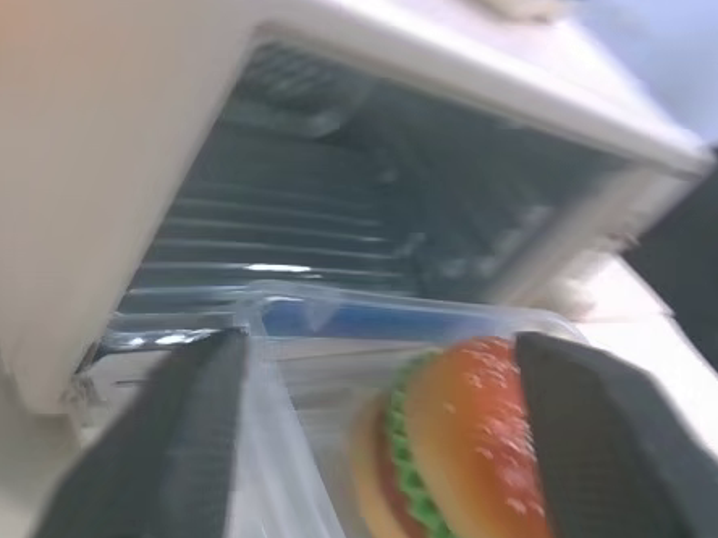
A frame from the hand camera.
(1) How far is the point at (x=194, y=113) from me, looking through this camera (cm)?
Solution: 16.5 centimetres
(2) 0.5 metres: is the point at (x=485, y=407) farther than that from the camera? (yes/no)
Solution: No
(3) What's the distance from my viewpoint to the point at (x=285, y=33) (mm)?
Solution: 165 millimetres
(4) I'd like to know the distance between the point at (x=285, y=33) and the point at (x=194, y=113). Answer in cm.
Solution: 3.1 centimetres
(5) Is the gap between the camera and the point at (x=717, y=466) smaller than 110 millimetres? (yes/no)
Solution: Yes
